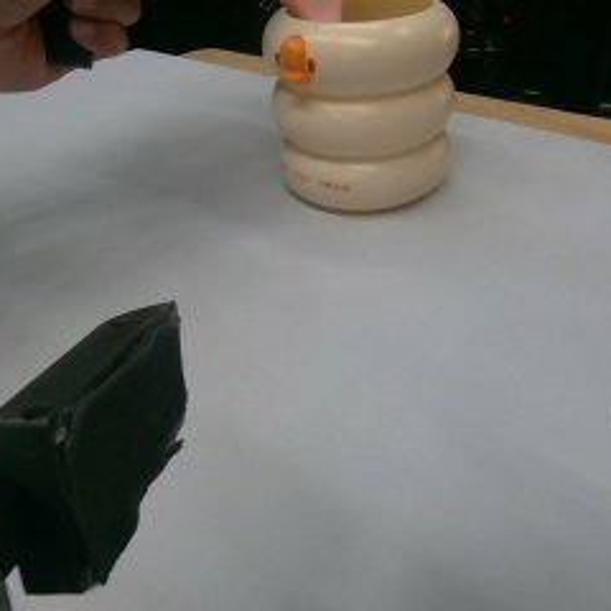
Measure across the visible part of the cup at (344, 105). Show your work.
Real size ≈ 9.5 cm
Edge pixels: (273, 105), (451, 105)
Size in pixels = 451 - 273 = 178 px
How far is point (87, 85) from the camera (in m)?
0.53
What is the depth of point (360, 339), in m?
0.23
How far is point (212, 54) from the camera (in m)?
0.65
